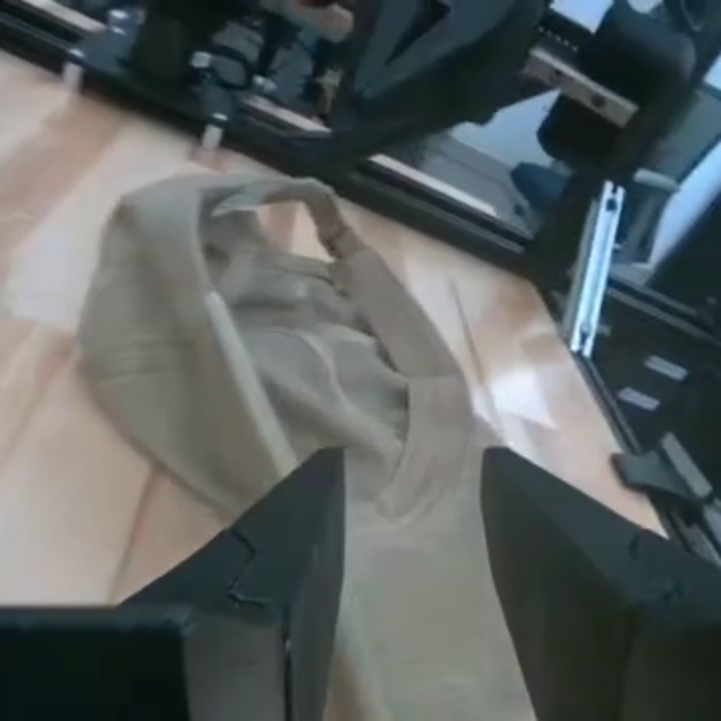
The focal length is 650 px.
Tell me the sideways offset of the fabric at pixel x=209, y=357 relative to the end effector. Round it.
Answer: Should be 6cm left.
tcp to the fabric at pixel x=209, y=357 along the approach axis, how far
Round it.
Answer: Estimated 12cm.
